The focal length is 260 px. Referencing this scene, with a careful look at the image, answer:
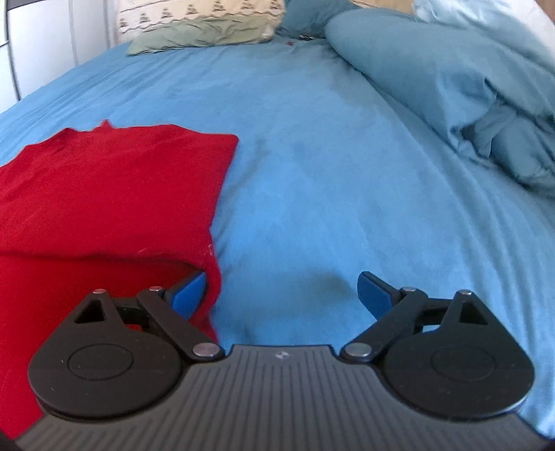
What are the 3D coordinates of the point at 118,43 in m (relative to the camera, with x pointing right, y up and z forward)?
(-1.099, 1.183, 1.149)

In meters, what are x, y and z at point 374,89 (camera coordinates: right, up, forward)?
(0.170, 0.242, 0.413)

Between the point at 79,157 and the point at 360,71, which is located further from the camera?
the point at 360,71

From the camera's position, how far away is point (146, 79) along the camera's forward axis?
458 mm

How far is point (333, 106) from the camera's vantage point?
32.9cm

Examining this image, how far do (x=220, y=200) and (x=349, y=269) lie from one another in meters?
0.101

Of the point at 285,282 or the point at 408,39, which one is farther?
the point at 408,39

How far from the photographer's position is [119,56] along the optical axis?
0.815 m

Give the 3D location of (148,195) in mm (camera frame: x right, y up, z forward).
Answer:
(-102, 19, 176)

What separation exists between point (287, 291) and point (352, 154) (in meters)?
0.160

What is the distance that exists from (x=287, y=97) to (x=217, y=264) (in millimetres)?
292

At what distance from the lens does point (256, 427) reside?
0.035 meters

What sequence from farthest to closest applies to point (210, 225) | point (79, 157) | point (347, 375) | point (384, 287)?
1. point (79, 157)
2. point (210, 225)
3. point (384, 287)
4. point (347, 375)

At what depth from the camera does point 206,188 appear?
18.4 cm

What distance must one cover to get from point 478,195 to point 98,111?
56.1 cm

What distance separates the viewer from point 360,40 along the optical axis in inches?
19.63

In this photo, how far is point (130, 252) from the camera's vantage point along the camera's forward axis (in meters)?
0.129

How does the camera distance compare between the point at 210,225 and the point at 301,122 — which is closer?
the point at 210,225

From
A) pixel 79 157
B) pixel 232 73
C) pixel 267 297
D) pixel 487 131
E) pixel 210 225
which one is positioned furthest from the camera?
pixel 232 73

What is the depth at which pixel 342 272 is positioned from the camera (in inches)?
5.80

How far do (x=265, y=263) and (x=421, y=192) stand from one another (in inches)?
6.10

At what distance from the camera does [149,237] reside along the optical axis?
0.448 ft

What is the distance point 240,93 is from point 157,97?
0.143 meters
